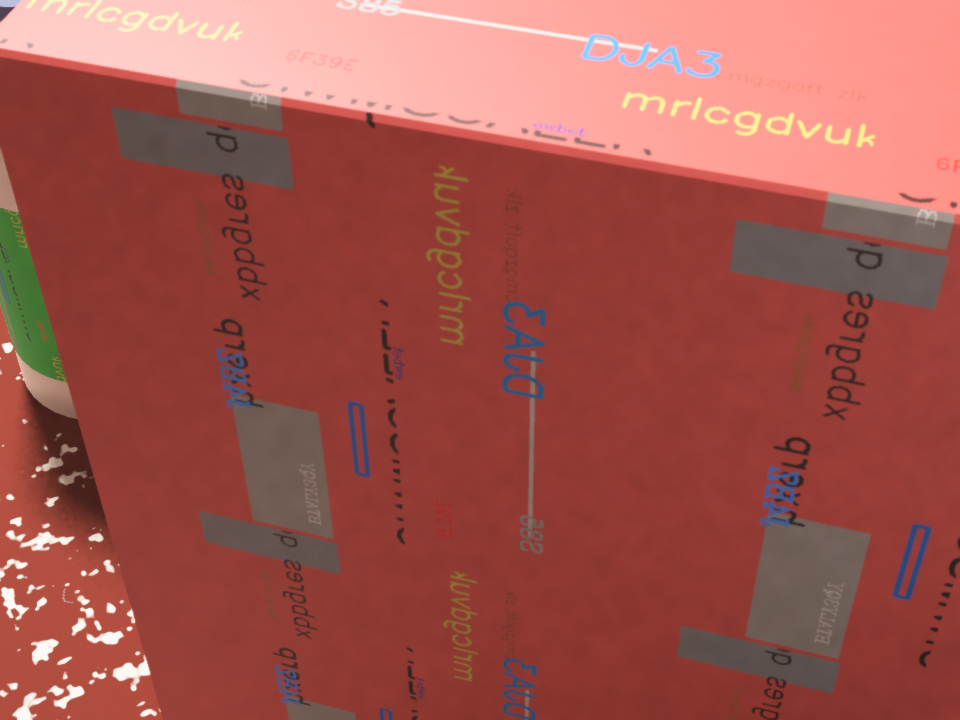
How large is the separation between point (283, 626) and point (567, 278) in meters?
0.109

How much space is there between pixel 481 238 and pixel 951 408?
64 mm

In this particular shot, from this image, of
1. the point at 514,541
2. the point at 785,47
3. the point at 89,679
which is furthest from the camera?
the point at 89,679

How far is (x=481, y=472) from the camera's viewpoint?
234mm

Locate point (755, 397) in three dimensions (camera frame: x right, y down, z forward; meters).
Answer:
(0.037, 0.005, 0.206)

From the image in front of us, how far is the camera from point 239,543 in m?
0.267

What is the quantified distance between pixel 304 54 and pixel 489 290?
39 mm

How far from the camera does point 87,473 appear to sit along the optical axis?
16.83 inches

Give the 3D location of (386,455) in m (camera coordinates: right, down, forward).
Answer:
(-0.014, 0.015, 0.238)

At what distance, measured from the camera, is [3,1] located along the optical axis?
362 millimetres

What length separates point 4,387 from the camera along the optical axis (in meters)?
0.451

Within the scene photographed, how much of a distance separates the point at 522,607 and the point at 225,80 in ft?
0.337

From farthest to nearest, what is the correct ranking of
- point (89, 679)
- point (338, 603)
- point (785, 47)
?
point (89, 679)
point (338, 603)
point (785, 47)

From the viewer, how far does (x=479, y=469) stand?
0.767 feet

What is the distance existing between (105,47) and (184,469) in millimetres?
79

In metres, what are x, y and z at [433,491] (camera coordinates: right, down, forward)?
(-0.007, 0.020, 0.241)

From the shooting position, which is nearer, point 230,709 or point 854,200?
point 854,200

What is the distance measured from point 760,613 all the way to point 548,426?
47 millimetres

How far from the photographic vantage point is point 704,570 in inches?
9.23

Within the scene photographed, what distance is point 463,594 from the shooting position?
10.13 inches

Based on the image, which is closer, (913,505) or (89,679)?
(913,505)

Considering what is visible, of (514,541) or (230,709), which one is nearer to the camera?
(514,541)

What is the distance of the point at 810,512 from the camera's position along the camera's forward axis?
0.219 m
